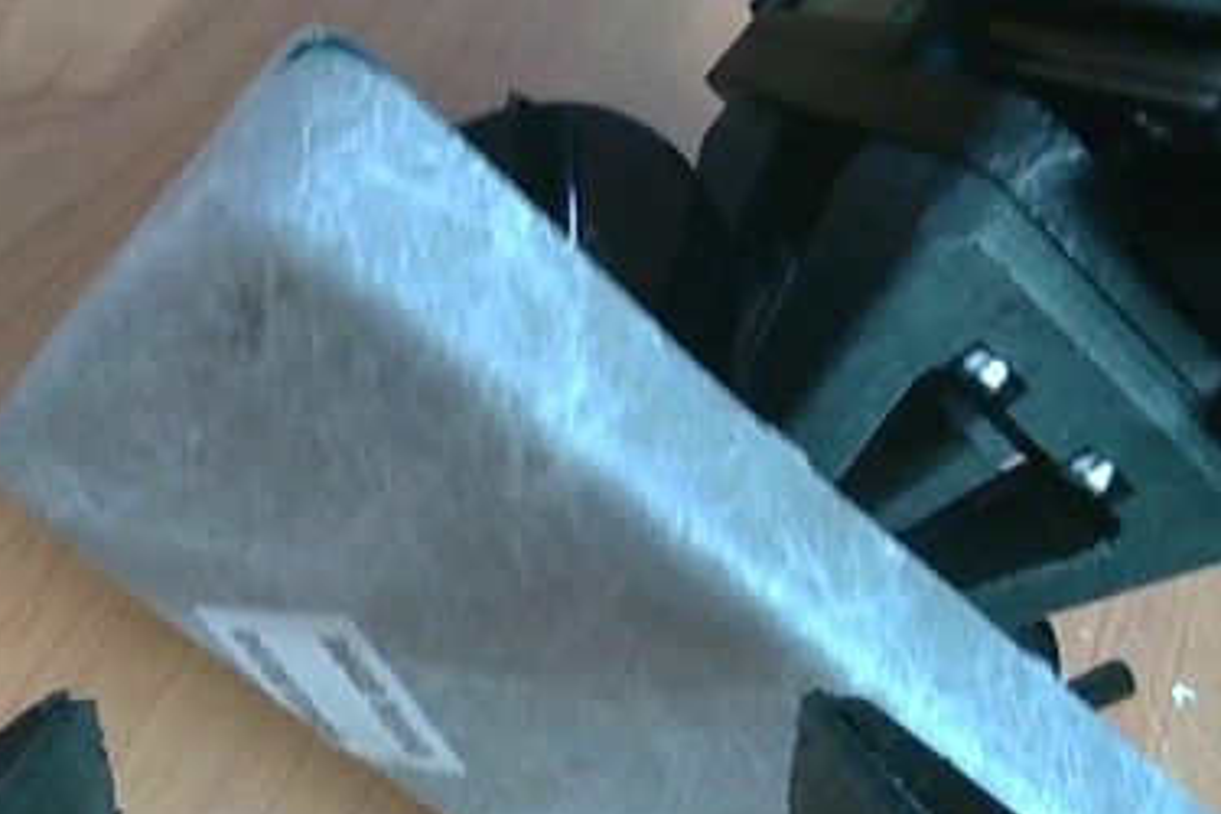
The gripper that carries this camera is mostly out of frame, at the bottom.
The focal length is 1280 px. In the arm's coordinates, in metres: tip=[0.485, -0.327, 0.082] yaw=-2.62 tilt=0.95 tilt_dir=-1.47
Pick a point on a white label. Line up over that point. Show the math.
White label: at (317, 665)
Spot straight below the gripper: (165, 805)
Error right in the image ~ 0.007 m
Error up in the image ~ 0.014 m
Image right, in the arm's axes = (cos(yaw), sin(yaw)) = (cos(-2.62), sin(-2.62)) = (-0.867, -0.498)
Image up, in the arm's axes = (-sin(yaw), cos(yaw)) = (0.498, -0.867)
Move = error right * image right + error up * image up = 0.007 * (-0.867, -0.498) + 0.014 * (0.498, -0.867) = (0.001, -0.016) m
Goal = tip + move = (0.485, -0.327) + (0.001, -0.016) = (0.486, -0.343) m
Distance to move = sqrt(0.001**2 + (-0.016)**2) = 0.016 m
Already lined up (within 0.02 m)? 0.016 < 0.02, so yes
